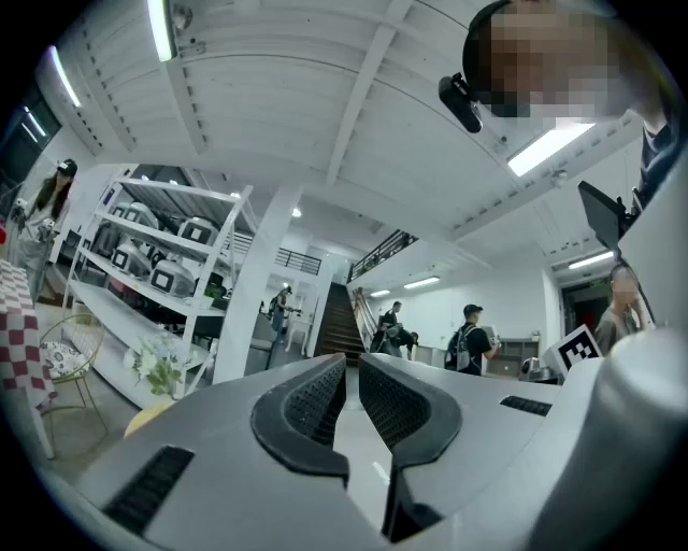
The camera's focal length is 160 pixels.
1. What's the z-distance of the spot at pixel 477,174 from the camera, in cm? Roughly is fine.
132 cm
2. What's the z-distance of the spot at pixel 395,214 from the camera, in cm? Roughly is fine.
208 cm
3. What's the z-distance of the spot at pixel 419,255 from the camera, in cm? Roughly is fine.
317 cm
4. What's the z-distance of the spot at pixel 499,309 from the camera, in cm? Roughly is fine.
225 cm
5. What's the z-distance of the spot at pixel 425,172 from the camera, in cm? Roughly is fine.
153 cm
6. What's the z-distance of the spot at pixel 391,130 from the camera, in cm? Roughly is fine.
119 cm
